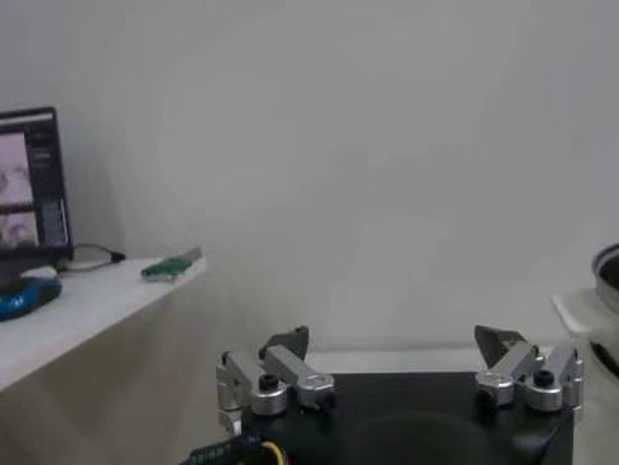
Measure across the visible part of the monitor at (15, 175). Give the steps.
Physical span ≈ 24.3 cm
Edge pixels: (15, 112), (17, 257)
Span in the image = √((17 - 15)² + (257 - 112)²) = 145 px
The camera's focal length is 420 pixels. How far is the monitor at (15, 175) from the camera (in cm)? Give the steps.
Distance from the camera = focal length × physical span / span in the image = 420 × 24.3 / 145 = 70.4 cm
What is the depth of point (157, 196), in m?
0.747
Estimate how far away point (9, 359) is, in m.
0.355
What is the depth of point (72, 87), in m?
0.728
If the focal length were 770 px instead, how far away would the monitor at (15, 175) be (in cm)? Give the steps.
Distance from the camera = focal length × physical span / span in the image = 770 × 24.3 / 145 = 129.0 cm
